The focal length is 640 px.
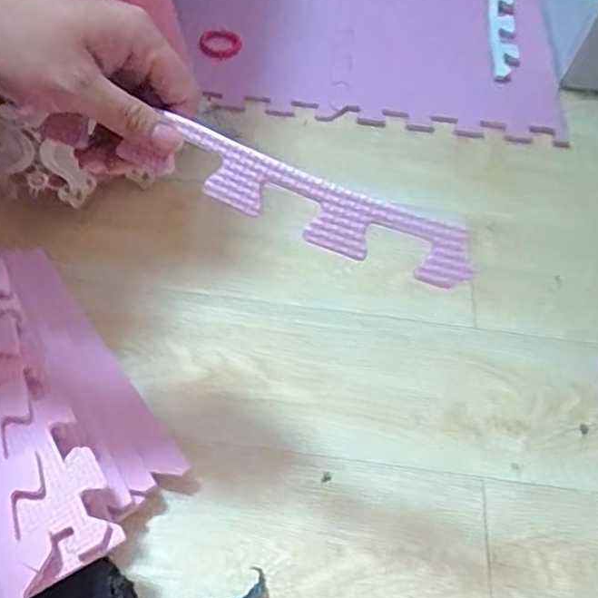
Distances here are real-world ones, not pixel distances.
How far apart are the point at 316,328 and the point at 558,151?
0.383 meters

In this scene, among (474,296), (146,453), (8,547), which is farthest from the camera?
(474,296)

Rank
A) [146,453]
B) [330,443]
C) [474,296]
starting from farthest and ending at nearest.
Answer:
[474,296] > [330,443] > [146,453]

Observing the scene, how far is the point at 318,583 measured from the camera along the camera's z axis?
48.9 cm

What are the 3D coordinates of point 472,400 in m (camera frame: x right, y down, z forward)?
(0.154, 0.092, 0.591)

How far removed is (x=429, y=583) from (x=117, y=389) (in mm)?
291

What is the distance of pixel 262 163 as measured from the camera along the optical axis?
32.8 cm

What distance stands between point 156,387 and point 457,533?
0.277 meters

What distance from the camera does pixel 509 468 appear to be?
0.558 metres

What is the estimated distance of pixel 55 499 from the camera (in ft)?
1.366

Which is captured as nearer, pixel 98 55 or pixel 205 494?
pixel 98 55

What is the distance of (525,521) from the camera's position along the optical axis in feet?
1.749

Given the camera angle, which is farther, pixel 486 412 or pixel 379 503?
pixel 486 412

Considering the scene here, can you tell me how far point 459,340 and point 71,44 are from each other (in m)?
0.442

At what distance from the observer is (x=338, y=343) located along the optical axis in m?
0.611

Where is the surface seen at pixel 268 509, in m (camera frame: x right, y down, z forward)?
(-0.025, 0.170, 0.514)

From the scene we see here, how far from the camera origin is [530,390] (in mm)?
602

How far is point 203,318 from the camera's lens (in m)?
0.610

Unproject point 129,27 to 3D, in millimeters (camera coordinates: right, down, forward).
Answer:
(-83, -133, 313)

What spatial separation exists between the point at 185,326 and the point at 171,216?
144mm

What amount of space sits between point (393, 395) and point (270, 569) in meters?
0.188

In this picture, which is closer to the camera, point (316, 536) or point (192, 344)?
point (316, 536)

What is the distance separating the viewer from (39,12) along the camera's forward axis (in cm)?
30.7
